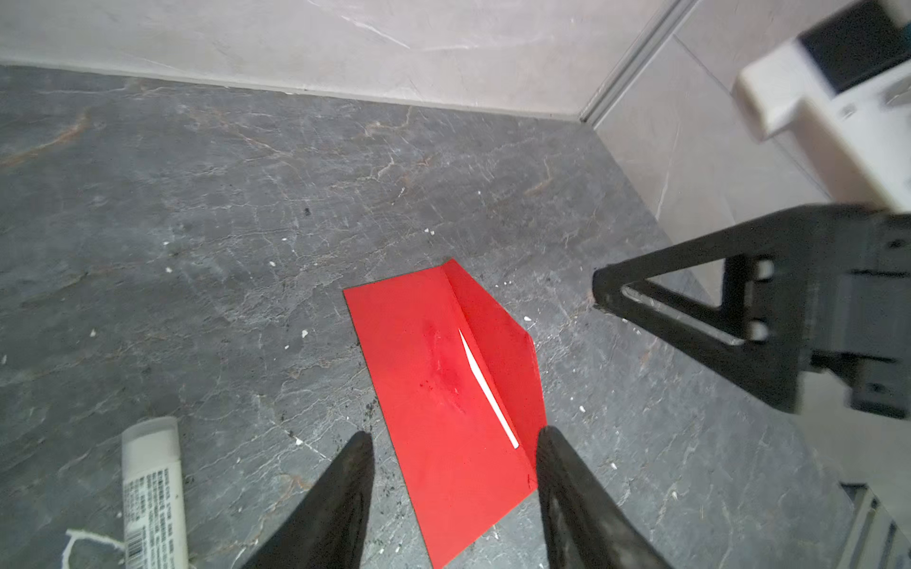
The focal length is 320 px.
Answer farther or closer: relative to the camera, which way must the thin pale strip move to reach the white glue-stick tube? Closer.
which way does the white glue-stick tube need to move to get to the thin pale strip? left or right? Right.
